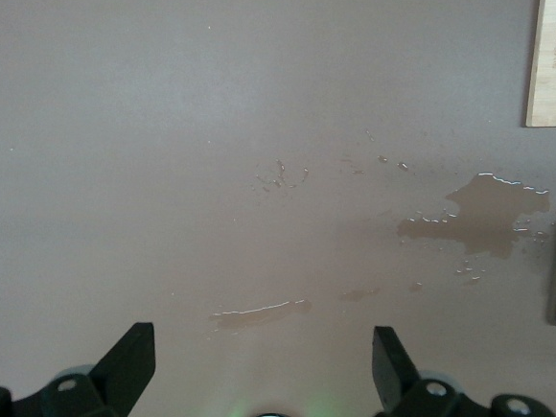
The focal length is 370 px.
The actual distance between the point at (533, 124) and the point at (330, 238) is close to 36.4 cm.
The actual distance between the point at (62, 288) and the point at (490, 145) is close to 78.9 cm.
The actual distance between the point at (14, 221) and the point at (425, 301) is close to 74.7 cm.
